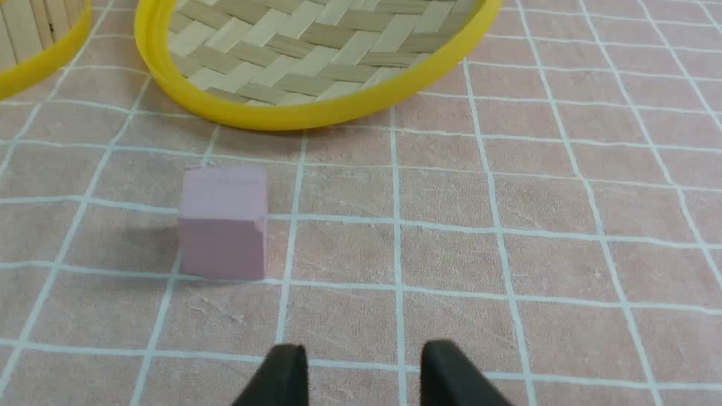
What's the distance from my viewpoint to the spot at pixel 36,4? 36.9 cm
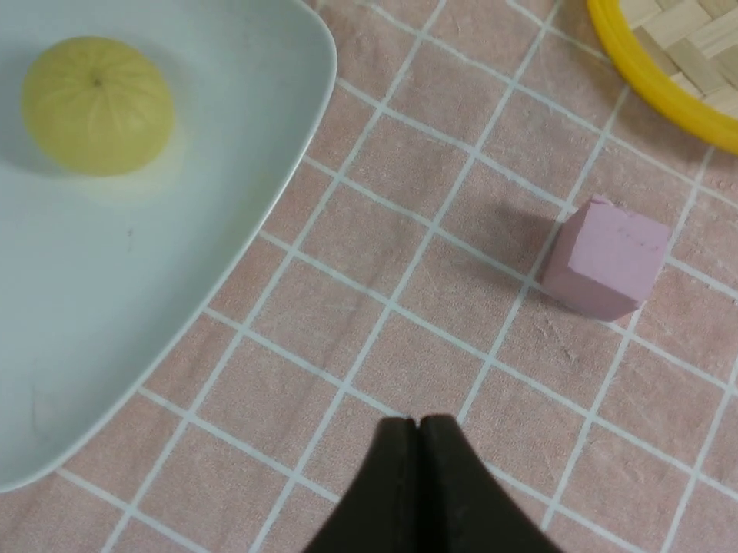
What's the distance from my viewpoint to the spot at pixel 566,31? 34.1 cm
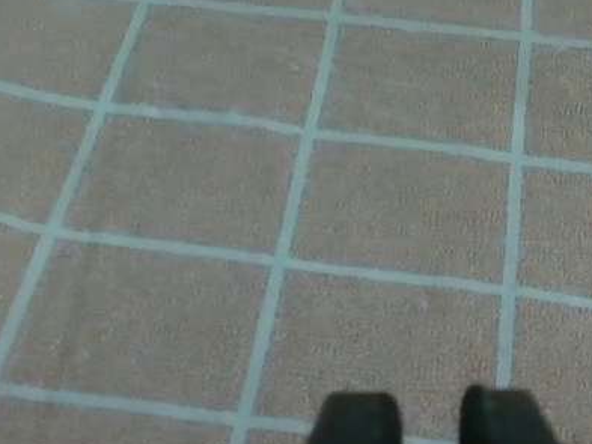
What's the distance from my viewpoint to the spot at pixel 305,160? 30.9 cm
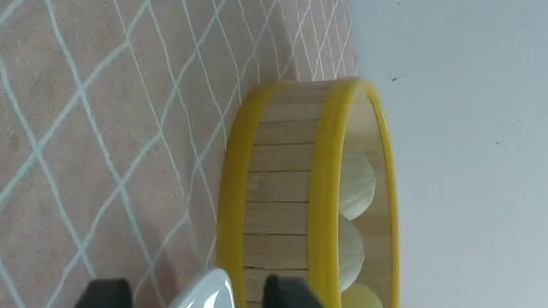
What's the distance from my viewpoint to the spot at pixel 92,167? 28.4 cm
